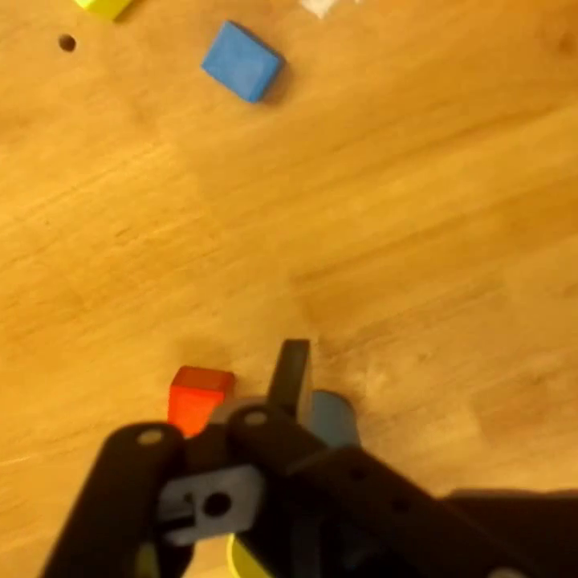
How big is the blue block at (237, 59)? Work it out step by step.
Physical span ~ 3.6 cm
Edge pixels: (213, 42), (270, 83)
Span in pixels = sqrt((270 - 213)**2 + (83 - 42)**2) = 70 px
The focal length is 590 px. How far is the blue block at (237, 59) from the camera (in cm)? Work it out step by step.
Depth = focal length * physical span / span in pixels = 590 * 3.6 / 70 = 30.3 cm
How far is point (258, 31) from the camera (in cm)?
33.6
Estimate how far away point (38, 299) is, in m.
0.394
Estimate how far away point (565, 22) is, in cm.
33.3
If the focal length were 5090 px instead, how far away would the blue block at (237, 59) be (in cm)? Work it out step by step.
Depth = focal length * physical span / span in pixels = 5090 * 3.6 / 70 = 261.8 cm
